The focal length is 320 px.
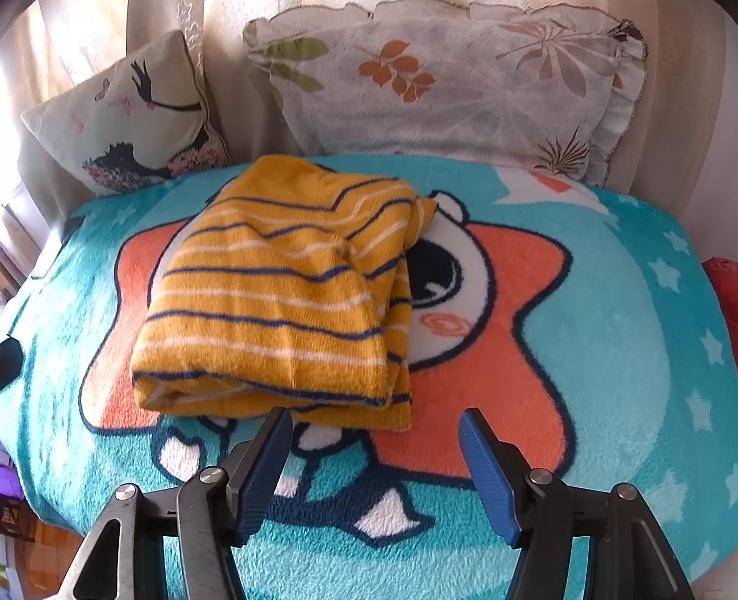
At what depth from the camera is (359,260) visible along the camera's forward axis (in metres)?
0.204

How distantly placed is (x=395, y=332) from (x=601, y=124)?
38.4 centimetres

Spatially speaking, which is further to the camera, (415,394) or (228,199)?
(228,199)

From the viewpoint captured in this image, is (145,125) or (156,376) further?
(145,125)

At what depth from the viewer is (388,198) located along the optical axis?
23.4cm

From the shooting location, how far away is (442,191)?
339 millimetres

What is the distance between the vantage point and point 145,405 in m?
0.183

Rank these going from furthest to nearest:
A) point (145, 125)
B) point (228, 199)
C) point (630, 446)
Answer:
point (145, 125) → point (228, 199) → point (630, 446)

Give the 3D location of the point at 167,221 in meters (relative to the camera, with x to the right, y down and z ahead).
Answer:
(-0.275, -0.114, 0.359)

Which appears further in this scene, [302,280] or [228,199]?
[228,199]

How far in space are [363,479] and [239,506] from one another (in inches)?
5.16

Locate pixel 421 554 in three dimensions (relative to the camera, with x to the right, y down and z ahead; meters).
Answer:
(0.030, 0.148, 0.138)

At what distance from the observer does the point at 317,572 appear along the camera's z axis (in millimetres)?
133

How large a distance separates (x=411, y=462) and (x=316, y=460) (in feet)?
0.198

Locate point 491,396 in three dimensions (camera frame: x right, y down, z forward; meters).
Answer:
(0.084, 0.065, 0.196)

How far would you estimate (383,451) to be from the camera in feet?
0.594

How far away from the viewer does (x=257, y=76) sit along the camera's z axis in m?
0.352

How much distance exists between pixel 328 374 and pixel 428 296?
125 mm

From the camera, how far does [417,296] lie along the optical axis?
252 mm

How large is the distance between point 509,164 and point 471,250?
7.15 inches

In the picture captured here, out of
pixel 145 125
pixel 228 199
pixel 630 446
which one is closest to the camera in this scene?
pixel 630 446

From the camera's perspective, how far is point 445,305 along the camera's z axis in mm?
245

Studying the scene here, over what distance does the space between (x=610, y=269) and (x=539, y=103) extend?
0.207 metres
